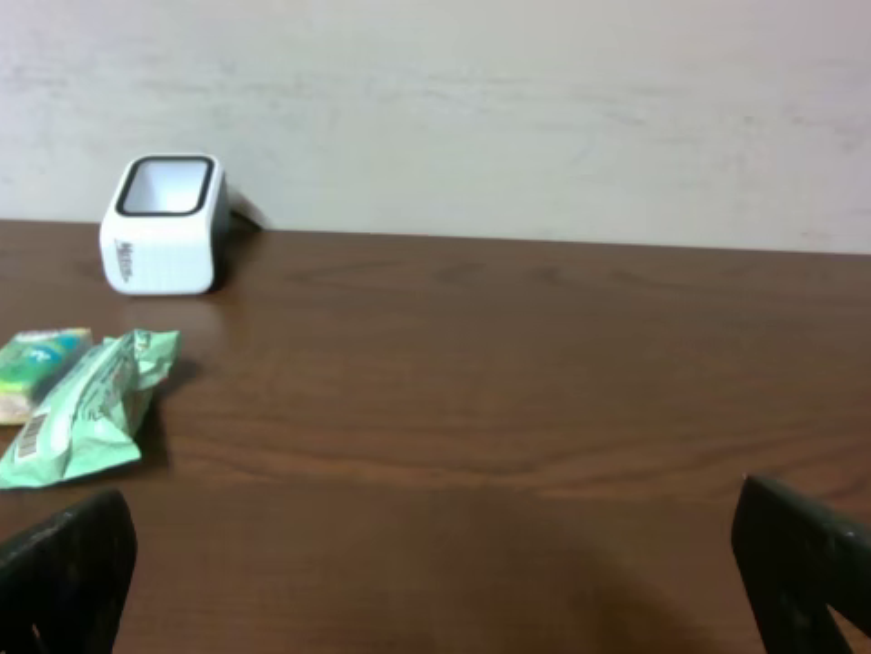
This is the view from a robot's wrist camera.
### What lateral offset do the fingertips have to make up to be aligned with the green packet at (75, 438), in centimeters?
17.8 cm to the left

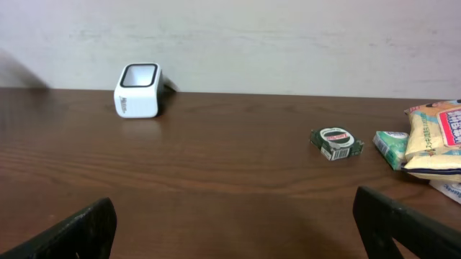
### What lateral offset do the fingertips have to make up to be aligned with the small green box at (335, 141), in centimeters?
17.4 cm to the right

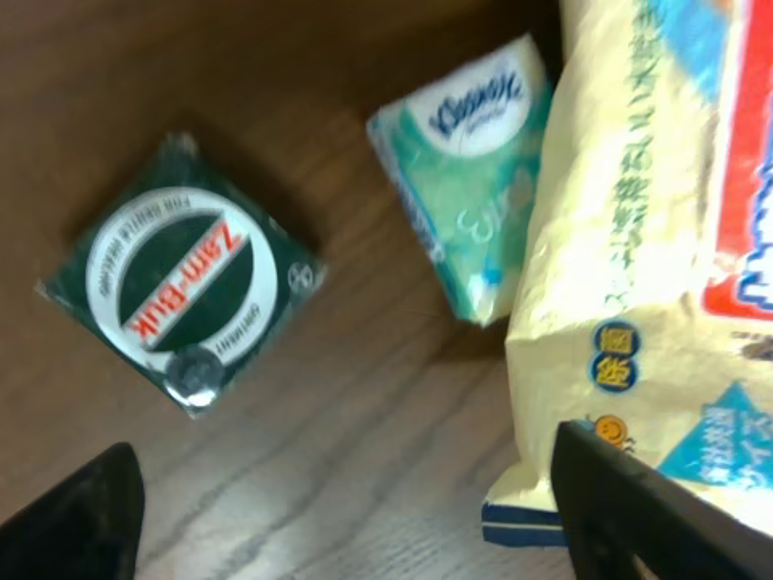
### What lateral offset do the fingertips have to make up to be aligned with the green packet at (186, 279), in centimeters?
4.5 cm to the left

